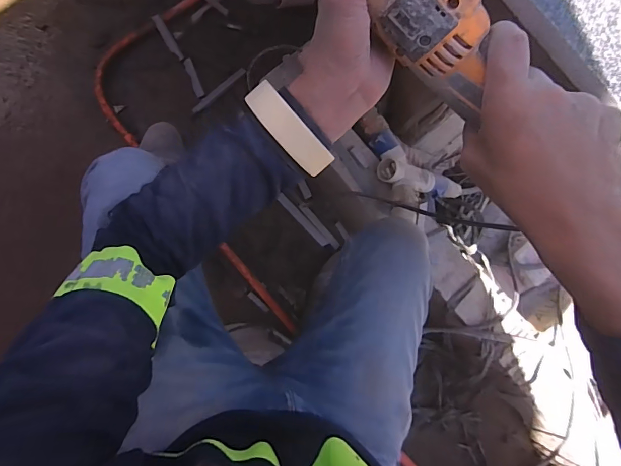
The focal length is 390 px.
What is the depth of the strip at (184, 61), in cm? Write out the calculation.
Edges: (156, 15), (204, 96)
Physical span: about 23.8 cm
Span in the image = sqrt((204 - 156)^2 + (96 - 15)^2) = 94 px
Depth = focal length * physical span / span in the image = 390 * 23.8 / 94 = 98.7 cm
